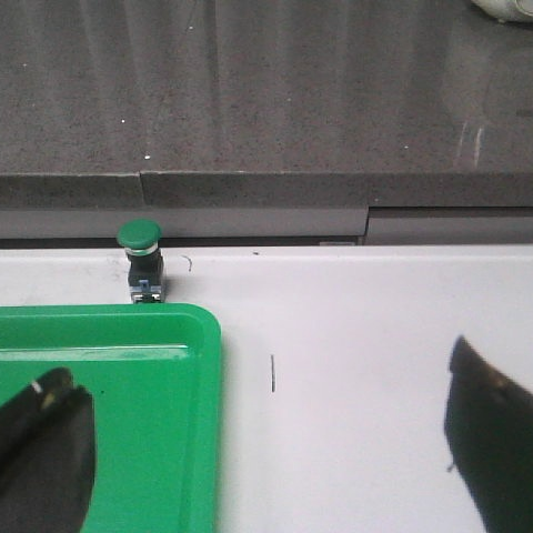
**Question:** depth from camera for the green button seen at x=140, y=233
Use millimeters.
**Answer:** 479

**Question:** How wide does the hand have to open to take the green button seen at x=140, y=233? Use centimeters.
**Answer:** 3.7

